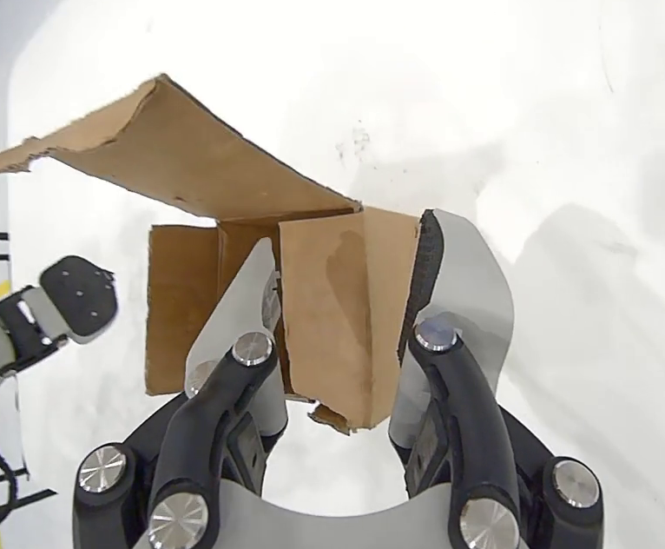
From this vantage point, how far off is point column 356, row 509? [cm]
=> About 24.9 cm
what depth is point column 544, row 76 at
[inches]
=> About 6.8 in
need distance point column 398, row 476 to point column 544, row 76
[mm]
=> About 213 mm
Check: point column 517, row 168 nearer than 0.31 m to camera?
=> Yes
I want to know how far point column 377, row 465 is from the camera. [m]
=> About 0.238 m
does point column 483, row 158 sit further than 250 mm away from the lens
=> No
